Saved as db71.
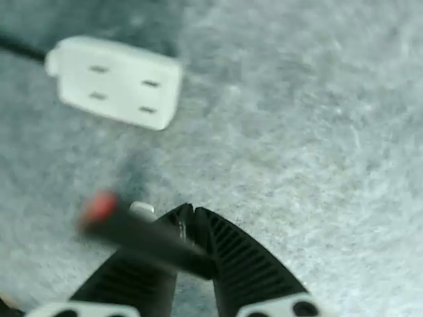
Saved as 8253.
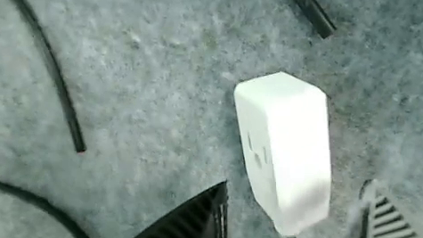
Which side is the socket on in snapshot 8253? right
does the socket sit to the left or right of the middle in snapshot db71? left
